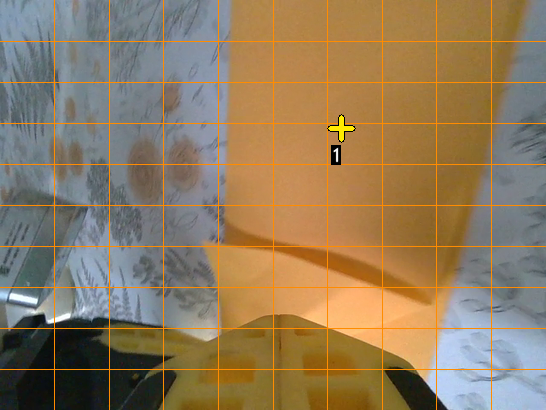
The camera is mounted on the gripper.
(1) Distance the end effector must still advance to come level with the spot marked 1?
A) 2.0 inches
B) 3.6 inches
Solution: A)
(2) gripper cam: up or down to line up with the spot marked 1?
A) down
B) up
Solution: B)
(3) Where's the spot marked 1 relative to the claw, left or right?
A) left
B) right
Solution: B)
